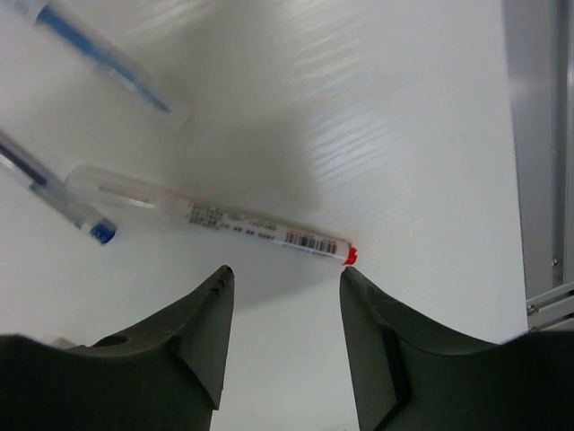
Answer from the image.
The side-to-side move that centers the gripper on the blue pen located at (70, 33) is 7.2 centimeters to the left.
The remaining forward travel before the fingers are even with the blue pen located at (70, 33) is 4.4 centimeters.
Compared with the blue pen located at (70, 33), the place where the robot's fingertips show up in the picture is lower.
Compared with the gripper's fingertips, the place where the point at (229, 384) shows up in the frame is lower.
